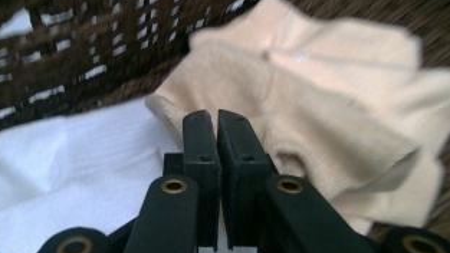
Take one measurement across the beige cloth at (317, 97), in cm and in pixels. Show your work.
Actual size ≈ 12.9 cm
Endpoints: (195, 34), (435, 158)
Size in pixels = sqrt((435 - 195)^2 + (158 - 34)^2) = 270 px
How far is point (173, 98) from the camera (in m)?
0.145
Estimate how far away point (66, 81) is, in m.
0.159
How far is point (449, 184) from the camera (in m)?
0.149
